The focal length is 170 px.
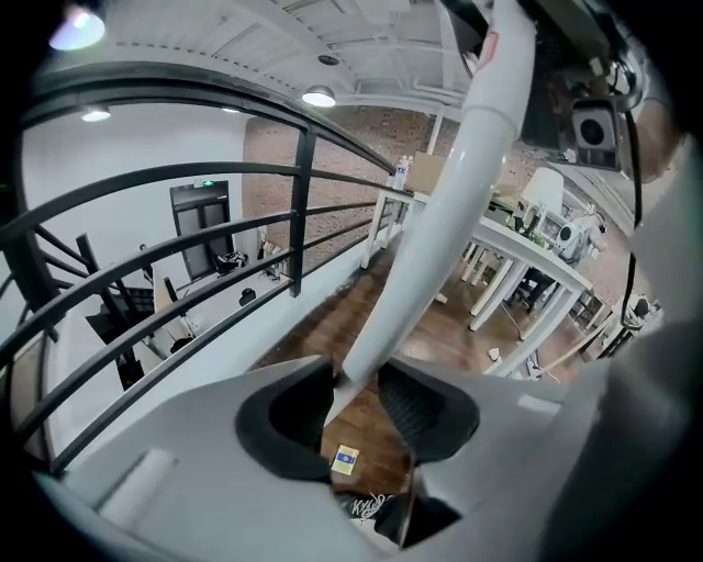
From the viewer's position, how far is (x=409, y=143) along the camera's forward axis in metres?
2.602

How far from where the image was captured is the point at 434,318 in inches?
45.34

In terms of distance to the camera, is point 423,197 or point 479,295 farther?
point 479,295

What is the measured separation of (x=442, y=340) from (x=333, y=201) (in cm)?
374.2

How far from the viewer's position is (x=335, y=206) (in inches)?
36.18

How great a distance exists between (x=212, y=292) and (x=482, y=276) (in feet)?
9.703

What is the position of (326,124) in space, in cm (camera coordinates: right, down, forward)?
(-10.1, -62.1, 52.4)

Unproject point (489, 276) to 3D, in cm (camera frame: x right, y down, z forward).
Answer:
(215.1, -2.7, 216.1)

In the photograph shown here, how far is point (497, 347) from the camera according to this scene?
0.979 metres

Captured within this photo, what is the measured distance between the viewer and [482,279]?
6.685 ft

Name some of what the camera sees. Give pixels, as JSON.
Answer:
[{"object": "long white pole", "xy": [460, 186]}]

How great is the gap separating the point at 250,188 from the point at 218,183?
111.9cm

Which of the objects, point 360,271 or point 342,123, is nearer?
point 360,271

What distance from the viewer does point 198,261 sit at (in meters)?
4.477

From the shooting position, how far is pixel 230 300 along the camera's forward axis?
164.83 inches

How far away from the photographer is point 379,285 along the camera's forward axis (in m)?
1.397

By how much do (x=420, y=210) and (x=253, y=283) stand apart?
575.4cm
